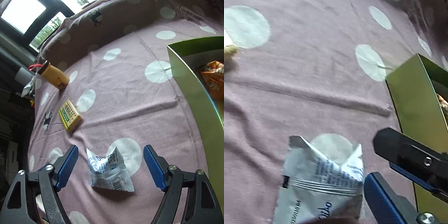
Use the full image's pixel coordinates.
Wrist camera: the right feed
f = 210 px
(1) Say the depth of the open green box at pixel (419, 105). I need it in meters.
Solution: 0.28
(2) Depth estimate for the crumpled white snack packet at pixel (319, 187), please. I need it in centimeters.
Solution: 15
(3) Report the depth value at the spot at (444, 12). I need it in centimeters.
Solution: 67
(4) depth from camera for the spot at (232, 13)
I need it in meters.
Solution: 0.21
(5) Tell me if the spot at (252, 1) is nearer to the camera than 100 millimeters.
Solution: No
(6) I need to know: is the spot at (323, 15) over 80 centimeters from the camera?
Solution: No
